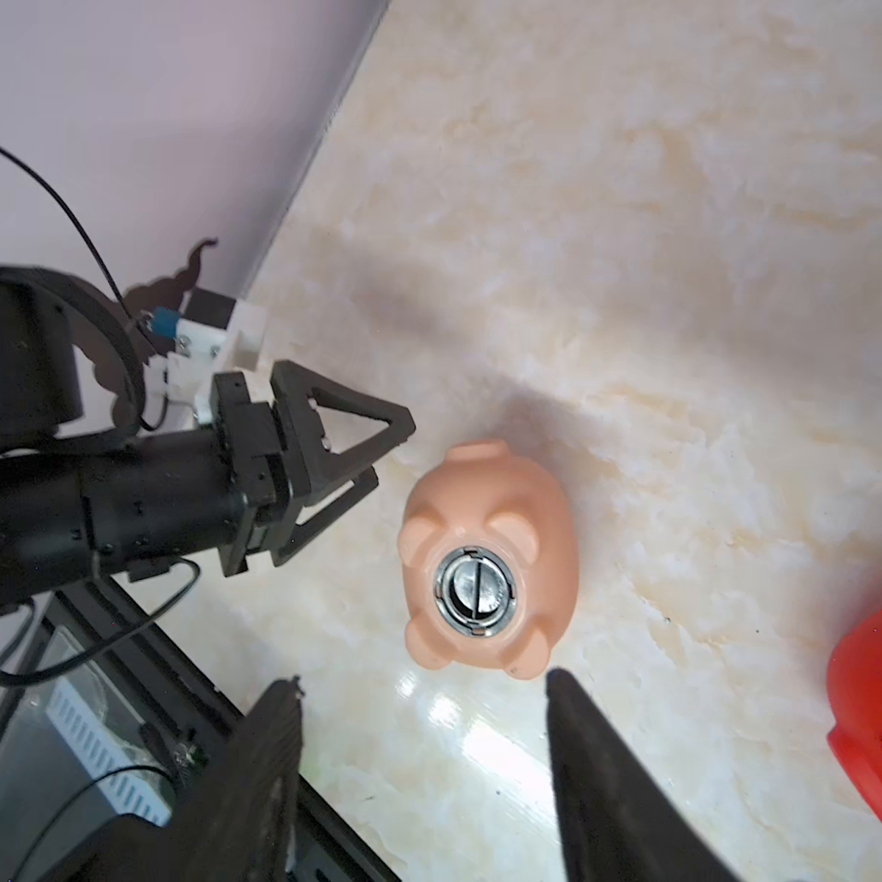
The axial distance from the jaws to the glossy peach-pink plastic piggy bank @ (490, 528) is 14 centimetres.
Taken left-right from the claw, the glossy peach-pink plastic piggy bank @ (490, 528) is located 3 centimetres to the right.
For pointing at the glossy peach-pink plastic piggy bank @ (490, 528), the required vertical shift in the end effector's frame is down.
